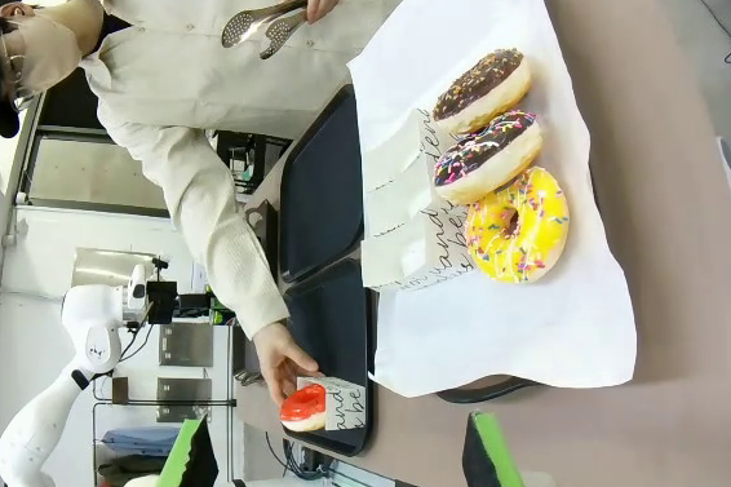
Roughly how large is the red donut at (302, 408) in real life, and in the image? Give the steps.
True span ≈ 5.5 cm
Edges: (303, 388), (303, 430)
Span in pixels = 430 − 388 = 42 px
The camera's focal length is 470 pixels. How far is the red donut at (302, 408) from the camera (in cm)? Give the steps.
Depth = focal length × true span ÷ span in pixels = 470 × 5.5 ÷ 42 = 61.5 cm
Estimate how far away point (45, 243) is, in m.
3.863
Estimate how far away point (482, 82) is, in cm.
32.5
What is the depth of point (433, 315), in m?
0.451
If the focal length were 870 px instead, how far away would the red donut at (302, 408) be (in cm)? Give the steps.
Depth = focal length × true span ÷ span in pixels = 870 × 5.5 ÷ 42 = 113.9 cm
